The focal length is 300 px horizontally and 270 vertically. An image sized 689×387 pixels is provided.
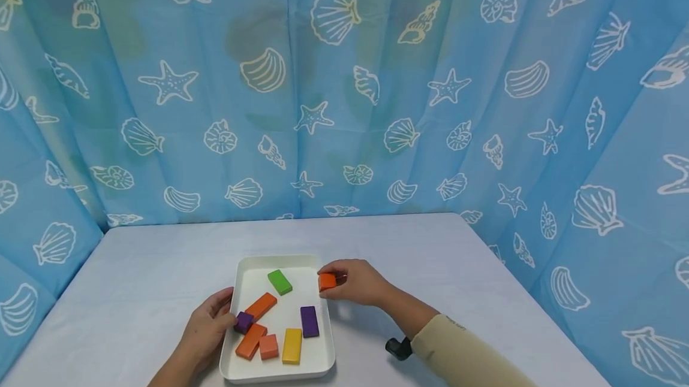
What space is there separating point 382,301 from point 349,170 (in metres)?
0.383

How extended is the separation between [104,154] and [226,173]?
26.6cm

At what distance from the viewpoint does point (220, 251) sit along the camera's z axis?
2.294 ft

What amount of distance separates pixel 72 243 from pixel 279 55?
2.043ft

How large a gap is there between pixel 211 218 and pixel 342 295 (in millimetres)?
454

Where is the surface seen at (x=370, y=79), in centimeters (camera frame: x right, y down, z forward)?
(5.6, -27.3, 63.8)

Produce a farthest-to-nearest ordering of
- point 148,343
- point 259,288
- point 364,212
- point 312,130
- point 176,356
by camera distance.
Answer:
point 364,212, point 312,130, point 259,288, point 148,343, point 176,356

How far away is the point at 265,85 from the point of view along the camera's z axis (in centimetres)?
60.3

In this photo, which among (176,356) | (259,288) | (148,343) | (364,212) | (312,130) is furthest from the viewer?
(364,212)

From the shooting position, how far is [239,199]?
77.1cm

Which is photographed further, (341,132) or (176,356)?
(341,132)

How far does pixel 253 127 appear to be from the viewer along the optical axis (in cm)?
66.4

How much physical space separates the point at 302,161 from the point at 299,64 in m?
0.263

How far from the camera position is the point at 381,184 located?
0.840 meters

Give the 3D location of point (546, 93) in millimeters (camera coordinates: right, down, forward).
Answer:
(461, -254, 707)

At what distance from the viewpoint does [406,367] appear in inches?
19.91

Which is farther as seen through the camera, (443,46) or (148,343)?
(443,46)

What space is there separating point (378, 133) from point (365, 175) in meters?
0.133

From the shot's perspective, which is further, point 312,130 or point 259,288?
point 312,130

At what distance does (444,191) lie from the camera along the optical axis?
35.70 inches

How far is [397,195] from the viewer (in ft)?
2.873

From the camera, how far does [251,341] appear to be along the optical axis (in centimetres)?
52.7

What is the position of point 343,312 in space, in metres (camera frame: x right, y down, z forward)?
(-0.002, 0.269, 0.616)
